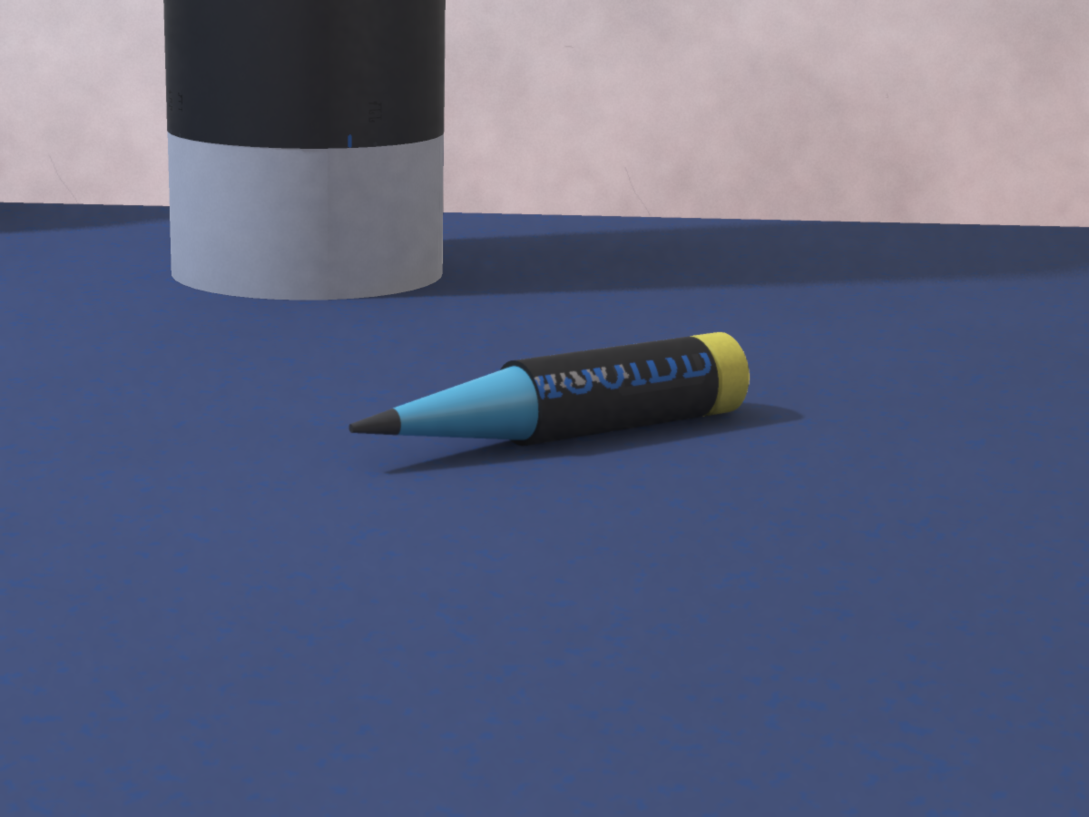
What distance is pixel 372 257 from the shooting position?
52.2 cm

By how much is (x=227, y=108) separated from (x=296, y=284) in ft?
0.160

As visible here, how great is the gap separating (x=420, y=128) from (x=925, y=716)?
0.968 ft

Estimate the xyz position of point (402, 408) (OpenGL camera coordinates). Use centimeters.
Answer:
(-2.7, 0.0, -37.4)

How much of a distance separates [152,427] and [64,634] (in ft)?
0.369

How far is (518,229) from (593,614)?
34.0 cm

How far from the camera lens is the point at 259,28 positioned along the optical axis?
1.645 feet

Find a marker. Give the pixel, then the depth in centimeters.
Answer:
[581, 393], 38.8 centimeters

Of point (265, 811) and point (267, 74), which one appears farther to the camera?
point (267, 74)

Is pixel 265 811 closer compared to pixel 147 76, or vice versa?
pixel 265 811

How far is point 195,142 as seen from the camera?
1.701 ft

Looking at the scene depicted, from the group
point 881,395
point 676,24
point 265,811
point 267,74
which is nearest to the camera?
point 265,811

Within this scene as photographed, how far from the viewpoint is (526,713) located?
10.49 inches

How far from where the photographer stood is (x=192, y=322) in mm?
491

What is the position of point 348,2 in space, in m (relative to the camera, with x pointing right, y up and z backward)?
(-0.050, 0.104, -0.502)

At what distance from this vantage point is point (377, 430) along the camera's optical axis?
0.371 meters

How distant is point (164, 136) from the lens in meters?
0.836

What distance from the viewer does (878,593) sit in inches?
12.40
